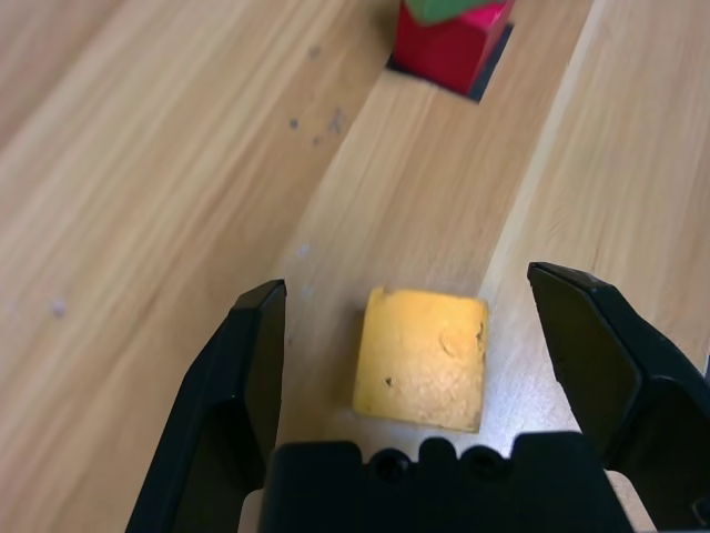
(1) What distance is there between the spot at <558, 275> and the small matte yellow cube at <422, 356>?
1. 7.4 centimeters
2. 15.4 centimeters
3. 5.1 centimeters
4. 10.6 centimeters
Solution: 3
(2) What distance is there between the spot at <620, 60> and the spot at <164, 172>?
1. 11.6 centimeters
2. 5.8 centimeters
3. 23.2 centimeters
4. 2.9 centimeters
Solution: 3
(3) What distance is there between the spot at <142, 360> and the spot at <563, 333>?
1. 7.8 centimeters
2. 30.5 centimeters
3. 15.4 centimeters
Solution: 3
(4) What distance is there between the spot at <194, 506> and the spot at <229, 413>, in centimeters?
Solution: 1.6 centimeters
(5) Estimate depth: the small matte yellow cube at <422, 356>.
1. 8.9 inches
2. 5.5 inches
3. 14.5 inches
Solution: 2
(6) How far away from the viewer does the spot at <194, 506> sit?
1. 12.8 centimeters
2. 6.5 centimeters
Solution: 2
